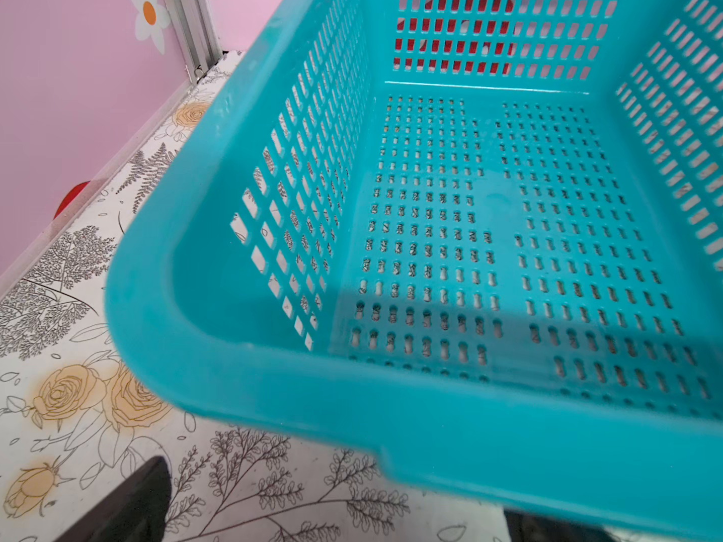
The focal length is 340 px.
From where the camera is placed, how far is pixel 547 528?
8.1 centimetres

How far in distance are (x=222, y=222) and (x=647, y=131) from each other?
0.969ft

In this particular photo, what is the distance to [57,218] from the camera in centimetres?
27.3

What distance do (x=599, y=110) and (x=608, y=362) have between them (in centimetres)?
22.1

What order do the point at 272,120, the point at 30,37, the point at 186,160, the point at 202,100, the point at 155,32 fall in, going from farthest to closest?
the point at 155,32, the point at 202,100, the point at 30,37, the point at 272,120, the point at 186,160

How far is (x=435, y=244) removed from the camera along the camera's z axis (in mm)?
211

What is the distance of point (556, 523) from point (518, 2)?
13.02 inches

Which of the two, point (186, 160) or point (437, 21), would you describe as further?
point (437, 21)

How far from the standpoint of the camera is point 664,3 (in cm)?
26.2

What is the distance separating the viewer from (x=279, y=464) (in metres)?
0.142

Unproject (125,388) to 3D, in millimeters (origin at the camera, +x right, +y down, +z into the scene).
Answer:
(-118, 55, 158)

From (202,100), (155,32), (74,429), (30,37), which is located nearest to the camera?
(74,429)

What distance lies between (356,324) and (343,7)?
0.186 metres

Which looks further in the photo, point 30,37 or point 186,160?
point 30,37

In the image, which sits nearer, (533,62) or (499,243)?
(499,243)

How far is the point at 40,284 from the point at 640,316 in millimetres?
341

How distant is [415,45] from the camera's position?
0.304 m

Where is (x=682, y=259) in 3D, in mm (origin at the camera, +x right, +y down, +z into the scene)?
(178, -6, 203)

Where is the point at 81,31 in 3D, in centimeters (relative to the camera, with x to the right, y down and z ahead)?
(-23.6, -18.8, 27.3)

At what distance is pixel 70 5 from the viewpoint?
0.262m

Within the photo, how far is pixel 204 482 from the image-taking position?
0.136m

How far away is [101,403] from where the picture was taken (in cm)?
15.3

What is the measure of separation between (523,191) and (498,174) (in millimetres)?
21
